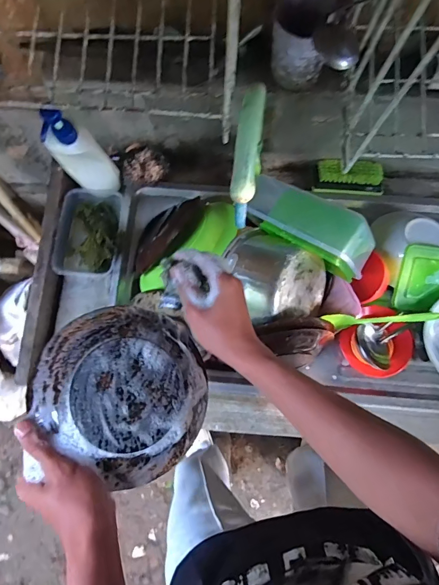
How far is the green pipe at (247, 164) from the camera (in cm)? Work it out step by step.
Edge pixels: (256, 83), (239, 229)
Real size across the line of sight ≈ 17.5 cm
Size in the image = √((256 - 239)² + (229 - 83)²) = 147 px
Focal length ≈ 370 px
Depth = focal length · real size / size in the image = 370 · 17.5 / 147 = 44.0 cm
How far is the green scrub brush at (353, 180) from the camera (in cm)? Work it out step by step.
Edge pixels: (314, 174), (384, 178)
Real size across the line of sight ≈ 13.4 cm
Size in the image = √((384 - 314)² + (178 - 174)²) = 70 px
Depth = focal length · real size / size in the image = 370 · 13.4 / 70 = 70.8 cm
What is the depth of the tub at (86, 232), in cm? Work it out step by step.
Edge pixels: (82, 188), (82, 275)
Real size across the line of sight ≈ 16.8 cm
Size in the image = 275 - 188 = 87 px
Depth = focal length · real size / size in the image = 370 · 16.8 / 87 = 71.4 cm
